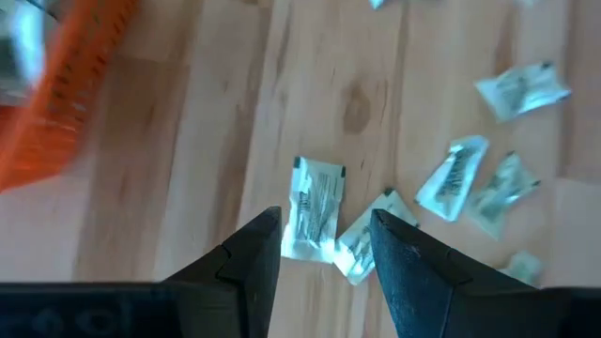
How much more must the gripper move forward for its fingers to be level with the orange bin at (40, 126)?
about 0.035 m
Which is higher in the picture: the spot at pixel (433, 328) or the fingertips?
the fingertips
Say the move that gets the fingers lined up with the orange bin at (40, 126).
left by 0.126 m and up by 0.029 m
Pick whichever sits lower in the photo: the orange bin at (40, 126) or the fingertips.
the fingertips
